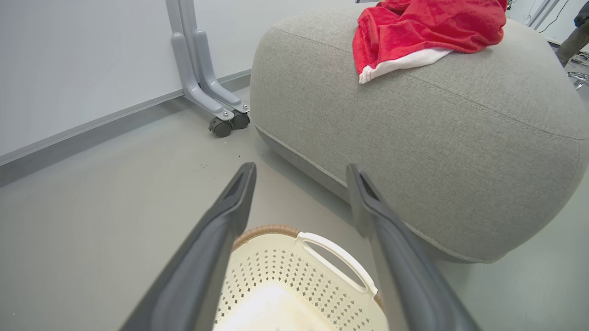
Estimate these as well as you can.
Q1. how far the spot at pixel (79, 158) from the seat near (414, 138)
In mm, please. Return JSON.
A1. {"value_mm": 735}

